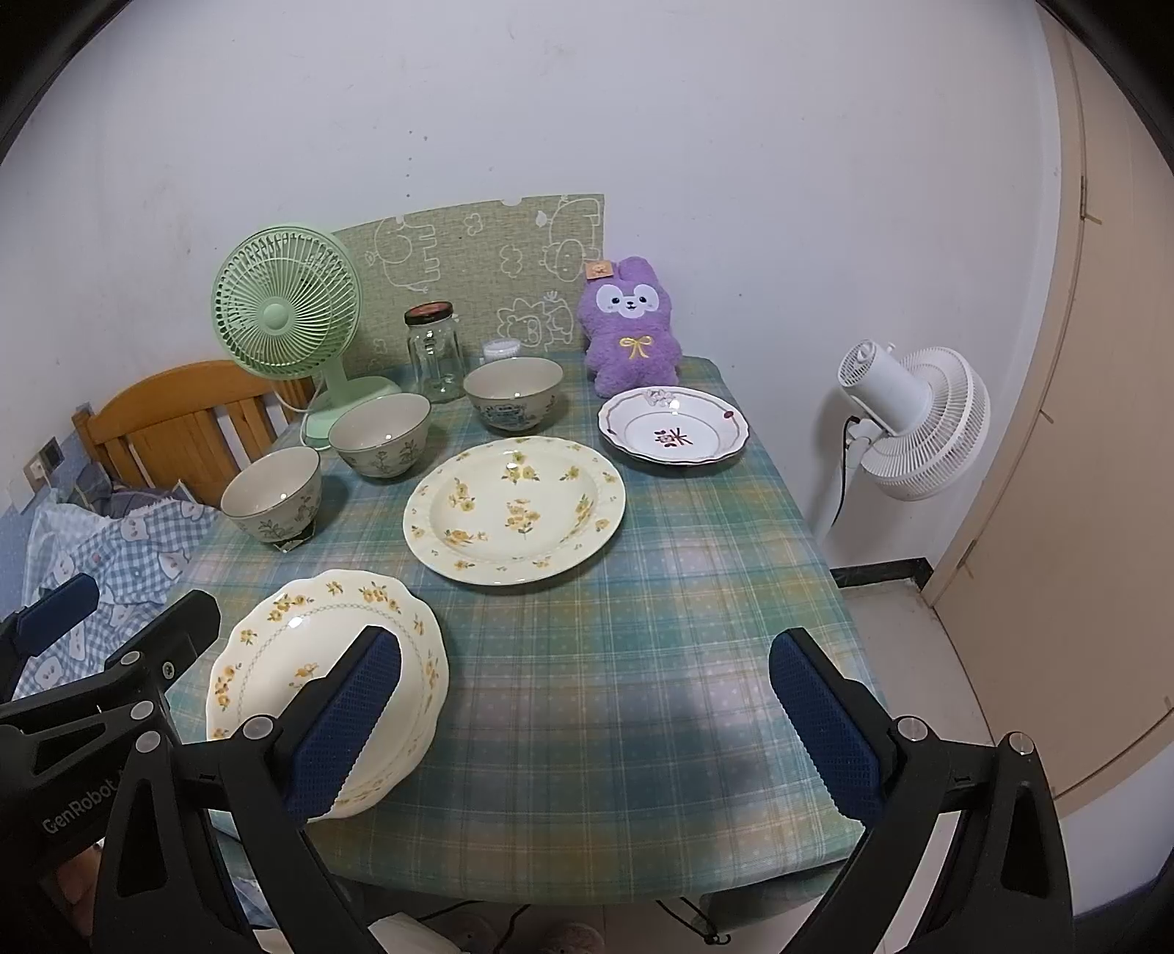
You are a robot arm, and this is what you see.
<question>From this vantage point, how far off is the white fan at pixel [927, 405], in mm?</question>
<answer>572 mm</answer>
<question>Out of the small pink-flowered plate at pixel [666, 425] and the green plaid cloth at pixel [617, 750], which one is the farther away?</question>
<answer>The small pink-flowered plate</answer>
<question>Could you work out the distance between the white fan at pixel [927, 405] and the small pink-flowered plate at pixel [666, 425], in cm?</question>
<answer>46.2 cm</answer>
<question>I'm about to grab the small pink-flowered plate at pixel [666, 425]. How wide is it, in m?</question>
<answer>0.176 m</answer>
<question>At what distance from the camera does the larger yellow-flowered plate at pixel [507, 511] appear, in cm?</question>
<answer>44.2 cm</answer>
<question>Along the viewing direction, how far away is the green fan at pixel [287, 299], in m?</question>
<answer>0.417 m</answer>
